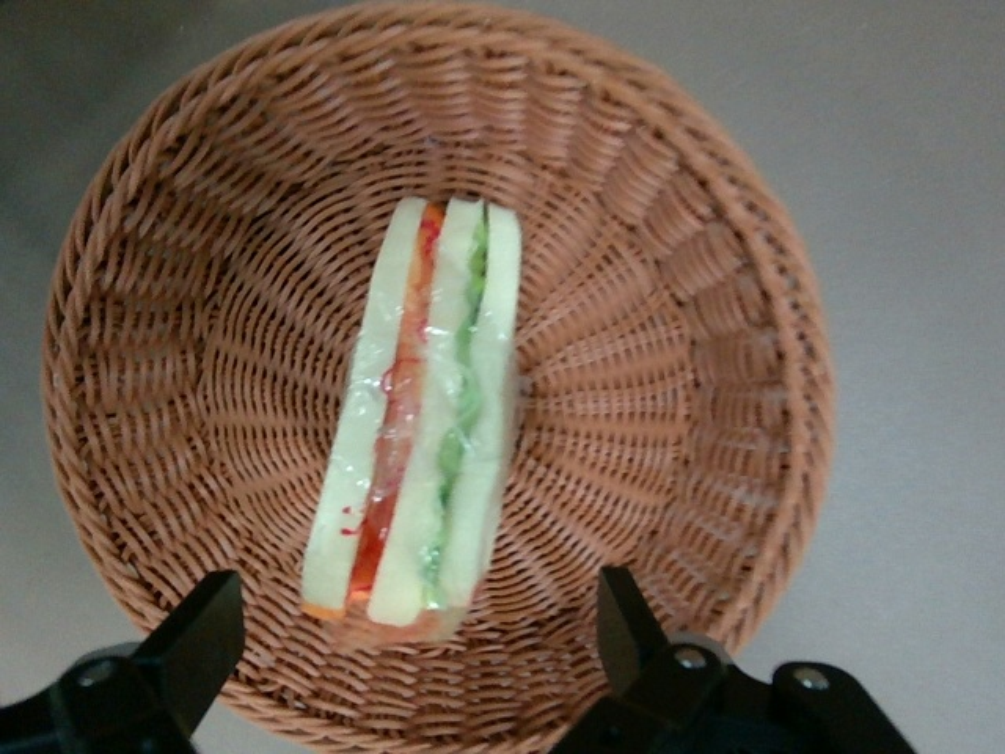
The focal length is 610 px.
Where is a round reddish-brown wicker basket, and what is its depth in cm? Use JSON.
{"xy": [660, 330], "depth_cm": 24.9}
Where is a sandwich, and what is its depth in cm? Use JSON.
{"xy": [421, 412], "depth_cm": 18.1}
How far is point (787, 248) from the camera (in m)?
0.20
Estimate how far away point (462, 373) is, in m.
0.19
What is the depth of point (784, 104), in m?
0.25
